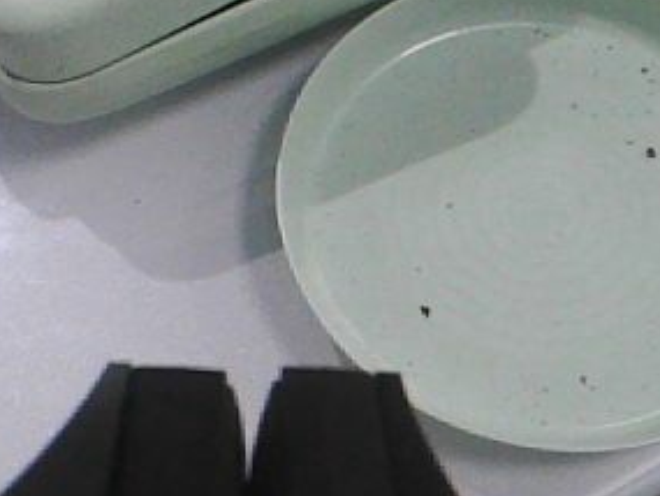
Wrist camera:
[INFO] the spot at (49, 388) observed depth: 0.382 m
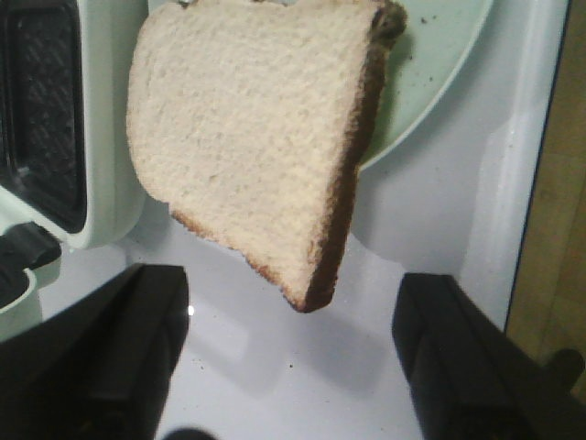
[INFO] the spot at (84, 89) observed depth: 0.225 m
